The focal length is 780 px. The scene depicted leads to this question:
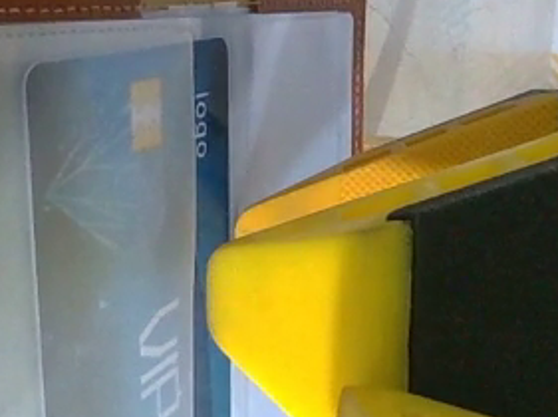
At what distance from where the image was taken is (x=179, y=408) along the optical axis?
0.475 ft

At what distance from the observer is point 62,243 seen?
0.355 ft

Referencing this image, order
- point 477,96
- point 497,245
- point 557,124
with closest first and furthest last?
point 497,245 → point 557,124 → point 477,96

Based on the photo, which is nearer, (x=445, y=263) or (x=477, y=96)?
(x=445, y=263)

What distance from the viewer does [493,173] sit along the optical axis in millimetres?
106

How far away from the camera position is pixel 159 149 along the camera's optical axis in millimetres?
127

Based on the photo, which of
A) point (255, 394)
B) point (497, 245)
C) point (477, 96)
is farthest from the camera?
point (477, 96)

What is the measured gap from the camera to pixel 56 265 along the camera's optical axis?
108mm

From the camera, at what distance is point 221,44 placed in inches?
5.61

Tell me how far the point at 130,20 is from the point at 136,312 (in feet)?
0.155

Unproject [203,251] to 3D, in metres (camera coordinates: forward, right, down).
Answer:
(0.145, -0.014, 0.008)

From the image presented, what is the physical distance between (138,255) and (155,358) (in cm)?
2.0

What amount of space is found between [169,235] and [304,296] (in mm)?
37

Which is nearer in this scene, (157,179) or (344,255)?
(344,255)

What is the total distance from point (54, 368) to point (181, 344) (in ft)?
0.113

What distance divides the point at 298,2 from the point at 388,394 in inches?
4.51

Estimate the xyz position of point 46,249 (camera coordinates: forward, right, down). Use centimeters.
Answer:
(10.5, -3.2, 0.6)

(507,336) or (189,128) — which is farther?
(189,128)

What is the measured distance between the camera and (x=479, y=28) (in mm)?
364

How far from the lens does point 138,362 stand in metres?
0.130

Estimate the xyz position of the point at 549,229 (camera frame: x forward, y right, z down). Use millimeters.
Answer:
(92, 29, 2)

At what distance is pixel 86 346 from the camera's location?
4.59 inches
